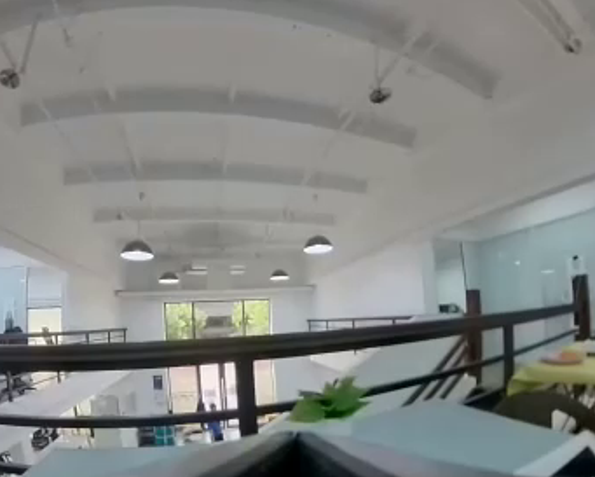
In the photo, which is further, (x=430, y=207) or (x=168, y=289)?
(x=168, y=289)

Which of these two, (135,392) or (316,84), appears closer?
(316,84)

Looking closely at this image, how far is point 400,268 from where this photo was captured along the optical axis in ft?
16.185

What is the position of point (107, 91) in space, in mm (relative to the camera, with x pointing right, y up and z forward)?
(-2369, 2011, 2882)

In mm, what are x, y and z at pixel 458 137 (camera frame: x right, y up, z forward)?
(2430, 1651, 3760)

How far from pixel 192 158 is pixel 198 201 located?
1447mm

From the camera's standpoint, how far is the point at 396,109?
3763 mm

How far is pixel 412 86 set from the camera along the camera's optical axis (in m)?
3.282

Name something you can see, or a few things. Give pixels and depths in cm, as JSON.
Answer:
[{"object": "railing", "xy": [161, 357], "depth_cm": 64.4}, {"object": "plant", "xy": [330, 402], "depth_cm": 49.3}]

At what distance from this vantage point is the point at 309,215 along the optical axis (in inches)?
267.05

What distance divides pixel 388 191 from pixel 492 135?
7.992 feet

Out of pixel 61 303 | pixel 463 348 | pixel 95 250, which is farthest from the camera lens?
pixel 95 250

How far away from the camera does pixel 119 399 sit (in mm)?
6237

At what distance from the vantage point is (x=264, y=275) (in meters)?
6.836

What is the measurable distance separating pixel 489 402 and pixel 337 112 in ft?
13.105

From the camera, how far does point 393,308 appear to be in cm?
492.2

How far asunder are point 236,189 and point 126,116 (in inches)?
102.05

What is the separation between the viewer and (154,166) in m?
4.578
